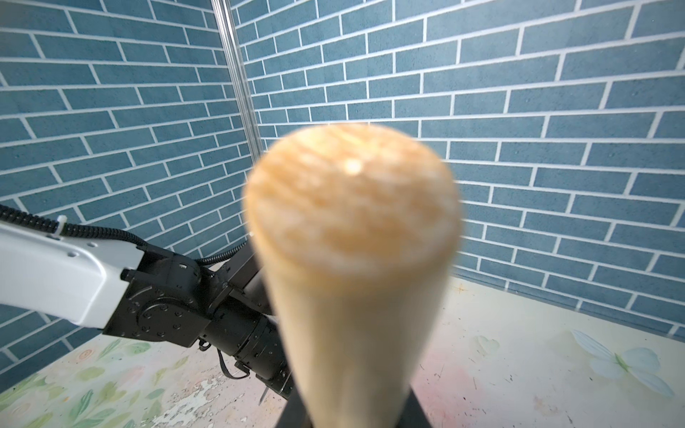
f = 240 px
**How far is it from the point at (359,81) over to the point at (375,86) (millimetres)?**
approximately 43 millimetres

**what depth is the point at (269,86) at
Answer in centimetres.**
approximately 73.8 centimetres

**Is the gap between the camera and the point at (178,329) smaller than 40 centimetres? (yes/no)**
yes

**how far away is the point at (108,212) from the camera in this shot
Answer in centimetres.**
approximately 57.4 centimetres

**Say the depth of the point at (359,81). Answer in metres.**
approximately 0.577 metres

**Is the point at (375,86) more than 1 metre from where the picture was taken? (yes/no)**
no

